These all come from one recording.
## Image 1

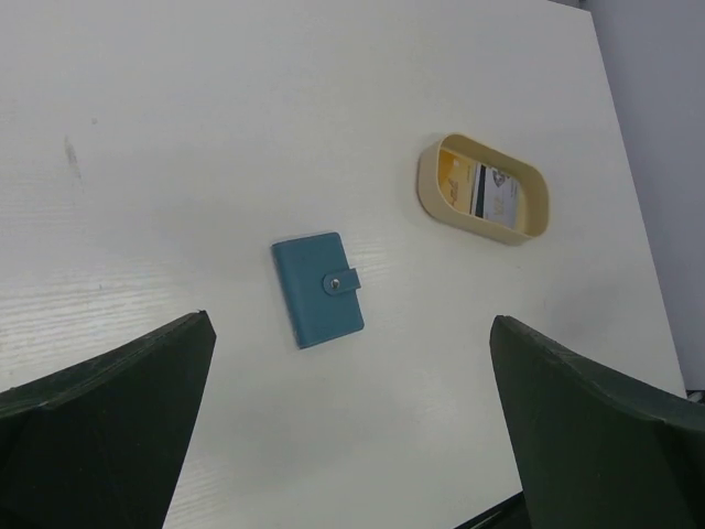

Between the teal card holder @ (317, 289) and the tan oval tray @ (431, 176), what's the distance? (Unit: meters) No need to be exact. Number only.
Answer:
0.19
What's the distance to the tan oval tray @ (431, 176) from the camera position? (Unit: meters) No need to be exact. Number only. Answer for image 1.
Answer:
0.54
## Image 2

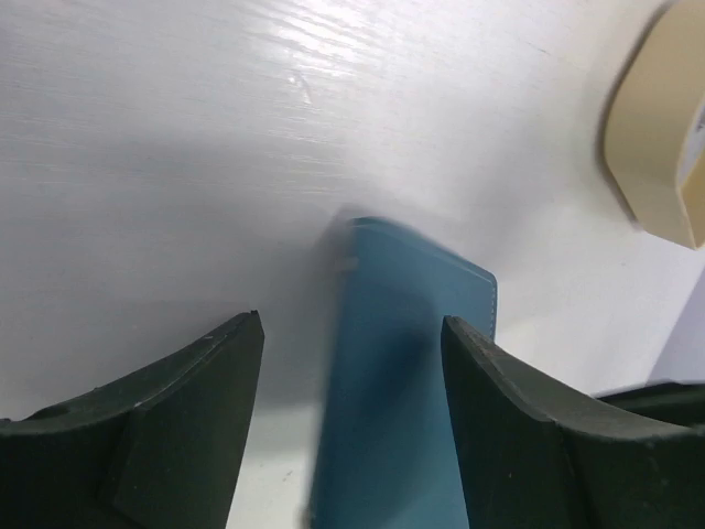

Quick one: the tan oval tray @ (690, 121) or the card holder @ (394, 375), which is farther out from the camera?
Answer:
tan oval tray
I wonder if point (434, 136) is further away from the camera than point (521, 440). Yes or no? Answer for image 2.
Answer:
yes
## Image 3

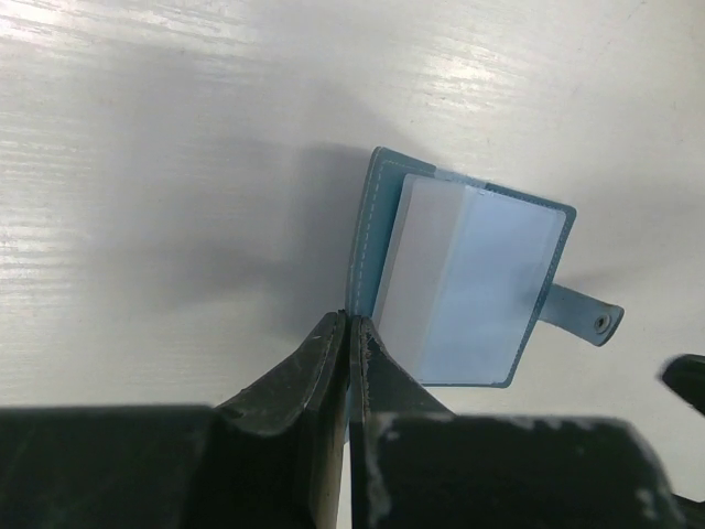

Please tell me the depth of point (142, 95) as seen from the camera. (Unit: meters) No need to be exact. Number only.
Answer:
0.16
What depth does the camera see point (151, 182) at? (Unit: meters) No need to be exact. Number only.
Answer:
0.17
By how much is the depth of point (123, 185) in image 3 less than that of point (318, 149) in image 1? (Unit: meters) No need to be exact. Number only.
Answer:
0.36
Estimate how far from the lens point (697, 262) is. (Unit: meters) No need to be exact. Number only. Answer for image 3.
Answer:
0.30
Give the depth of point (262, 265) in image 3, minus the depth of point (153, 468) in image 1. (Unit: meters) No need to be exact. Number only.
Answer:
0.08
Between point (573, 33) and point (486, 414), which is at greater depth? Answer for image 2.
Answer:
point (573, 33)
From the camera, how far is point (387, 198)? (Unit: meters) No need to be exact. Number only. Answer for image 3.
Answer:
0.15
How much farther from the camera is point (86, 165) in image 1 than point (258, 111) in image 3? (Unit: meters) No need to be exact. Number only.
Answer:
0.23
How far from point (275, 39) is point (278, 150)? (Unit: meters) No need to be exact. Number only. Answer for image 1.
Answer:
0.13
